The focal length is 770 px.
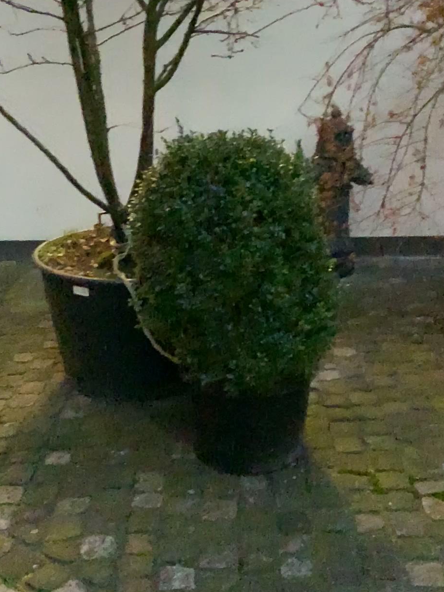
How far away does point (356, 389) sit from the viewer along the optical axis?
291cm

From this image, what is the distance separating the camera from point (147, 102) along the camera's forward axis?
2440 mm

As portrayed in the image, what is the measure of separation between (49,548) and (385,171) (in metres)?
1.74

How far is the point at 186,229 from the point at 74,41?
714 millimetres

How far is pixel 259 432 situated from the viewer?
232cm

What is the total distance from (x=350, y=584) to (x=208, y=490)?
0.53m

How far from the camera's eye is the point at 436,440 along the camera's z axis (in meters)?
2.53

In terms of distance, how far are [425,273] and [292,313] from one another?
6.16 feet

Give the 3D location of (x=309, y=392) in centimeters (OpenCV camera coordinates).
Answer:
(33, 36, 287)

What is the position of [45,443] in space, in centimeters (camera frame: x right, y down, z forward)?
(-58, 48, 253)

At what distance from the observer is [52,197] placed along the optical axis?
4515 mm

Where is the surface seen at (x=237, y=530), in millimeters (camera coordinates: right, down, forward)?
(42, 632, 2090)

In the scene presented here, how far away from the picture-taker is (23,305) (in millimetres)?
3800

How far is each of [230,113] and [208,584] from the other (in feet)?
9.67

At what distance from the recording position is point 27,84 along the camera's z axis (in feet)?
14.1

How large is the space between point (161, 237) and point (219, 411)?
56 centimetres

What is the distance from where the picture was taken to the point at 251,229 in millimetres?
2024

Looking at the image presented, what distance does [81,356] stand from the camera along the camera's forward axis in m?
2.78
